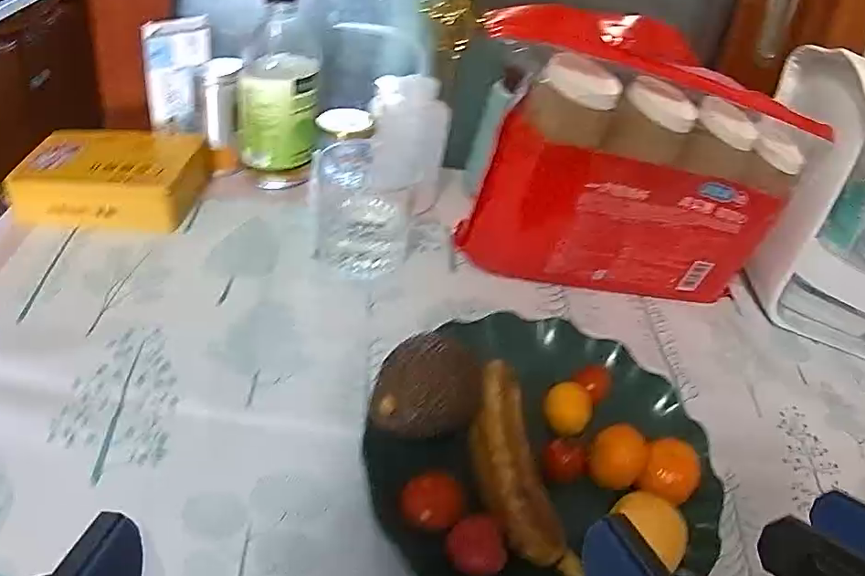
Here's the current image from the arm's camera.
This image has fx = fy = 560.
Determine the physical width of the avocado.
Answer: approx. 61 mm
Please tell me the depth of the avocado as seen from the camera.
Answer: approx. 301 mm
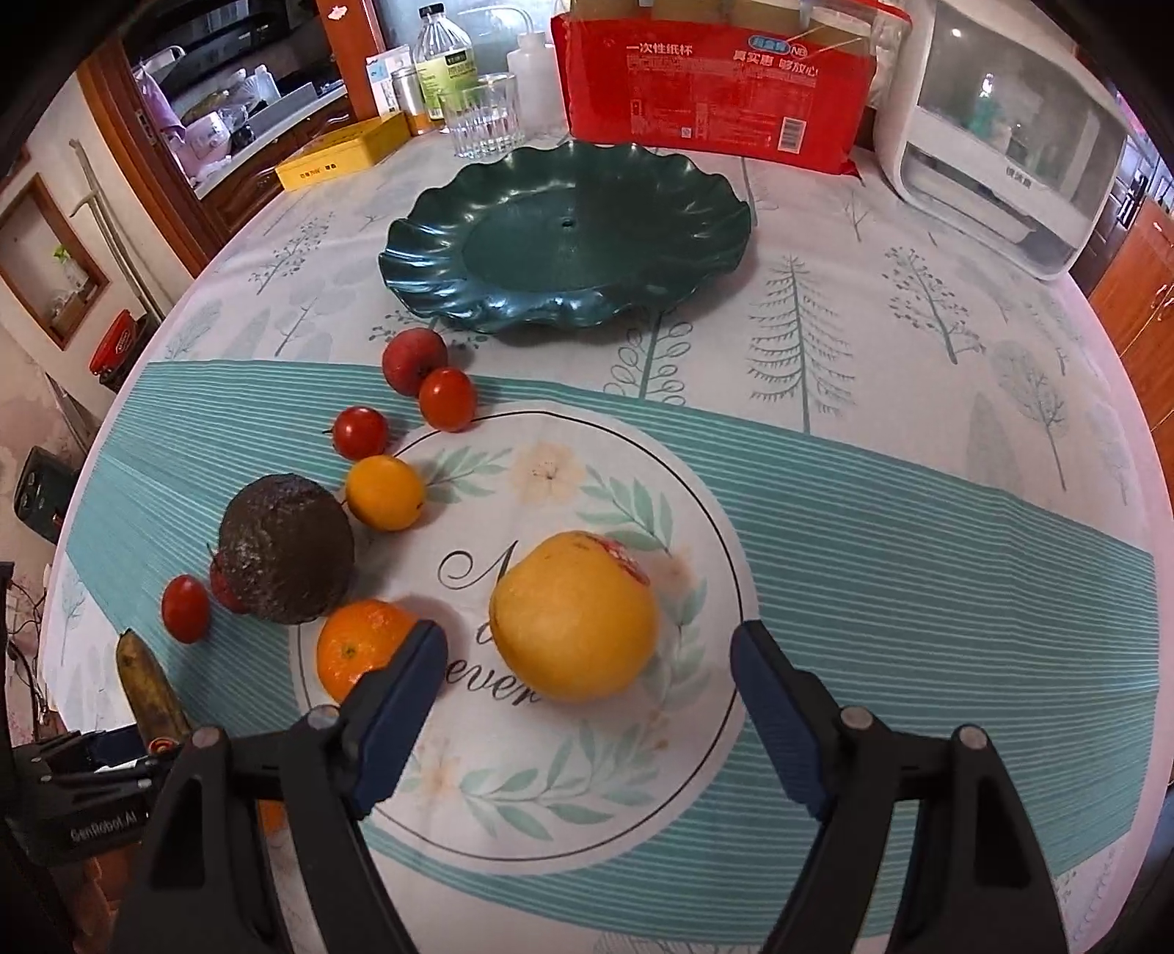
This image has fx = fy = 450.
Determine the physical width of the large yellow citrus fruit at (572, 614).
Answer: approx. 49 mm
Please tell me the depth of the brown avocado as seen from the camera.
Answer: approx. 135 mm
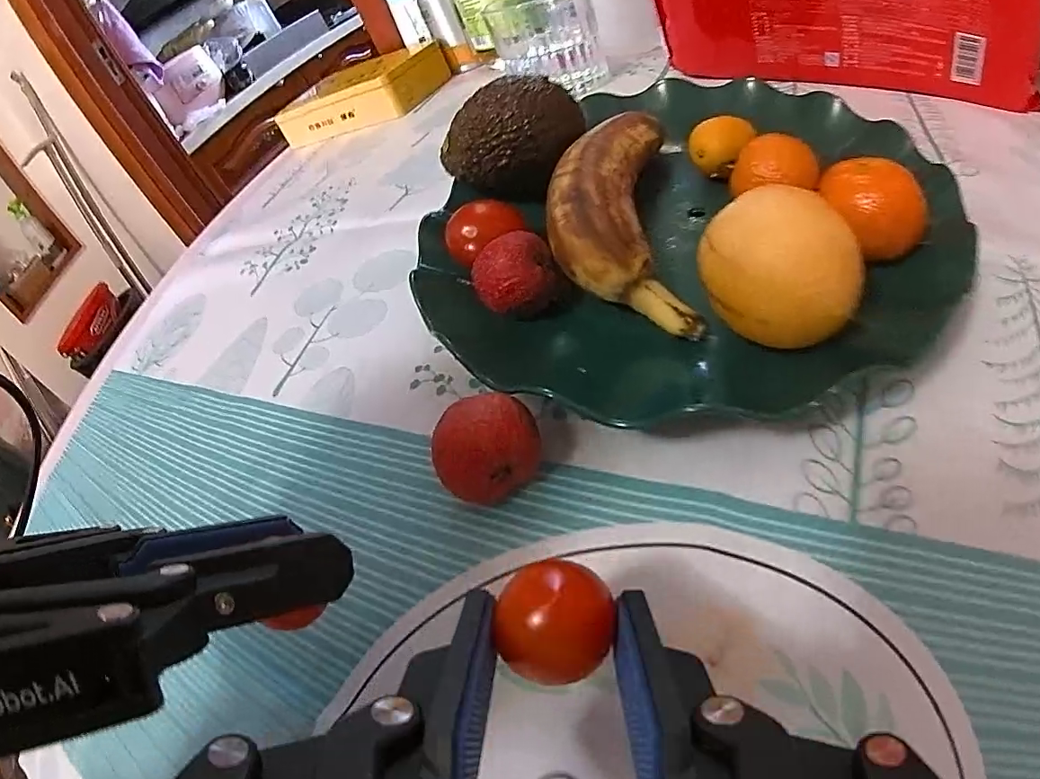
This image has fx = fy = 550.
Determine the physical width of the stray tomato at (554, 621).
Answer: approx. 25 mm
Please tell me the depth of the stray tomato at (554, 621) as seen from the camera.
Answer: approx. 104 mm
